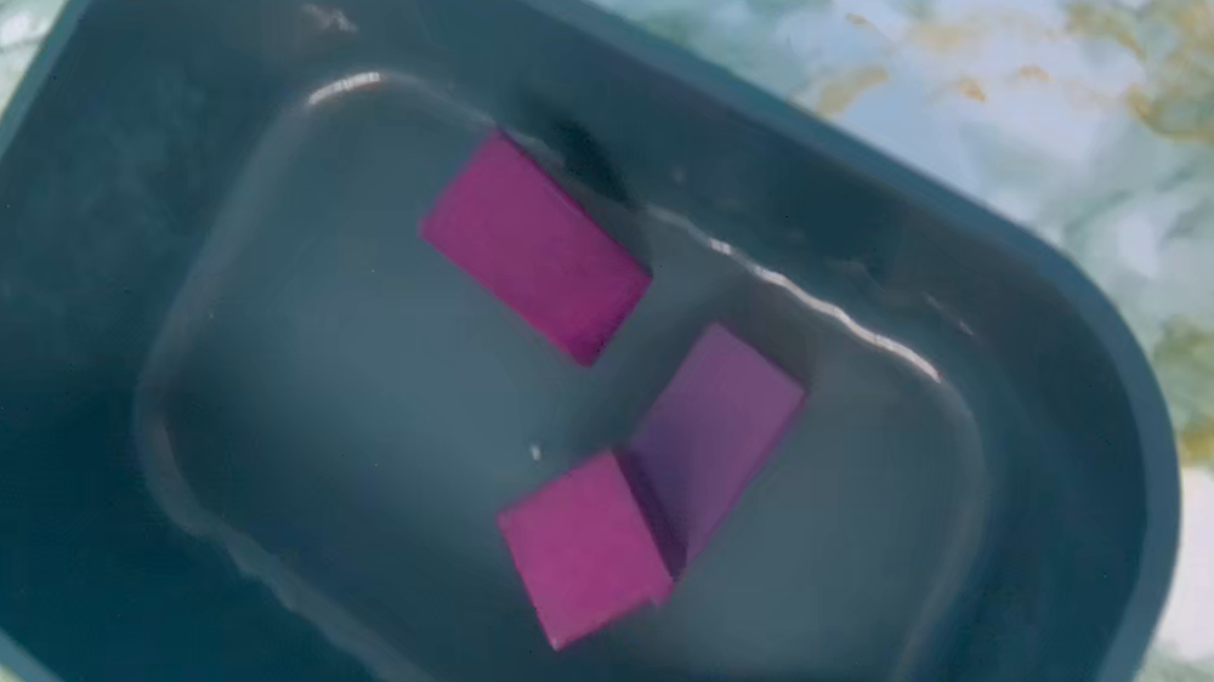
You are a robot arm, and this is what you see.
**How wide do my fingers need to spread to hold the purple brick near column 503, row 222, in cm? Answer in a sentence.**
The estimated width of the purple brick near column 503, row 222 is 2.9 centimeters.

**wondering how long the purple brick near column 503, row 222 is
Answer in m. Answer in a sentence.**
Lengthwise, the purple brick near column 503, row 222 comes in at around 0.054 meters.

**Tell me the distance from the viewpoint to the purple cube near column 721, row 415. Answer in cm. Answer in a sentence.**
From the viewpoint of this photo, the purple cube near column 721, row 415 is 19.7 centimeters away.

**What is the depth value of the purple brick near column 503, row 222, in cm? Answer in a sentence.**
The distance from the camera to the purple brick near column 503, row 222 is 19.3 centimeters.

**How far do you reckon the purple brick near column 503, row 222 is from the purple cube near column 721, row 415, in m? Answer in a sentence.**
In the real scene, the purple brick near column 503, row 222 and the purple cube near column 721, row 415 are separated by 0.068 meters, point to point.

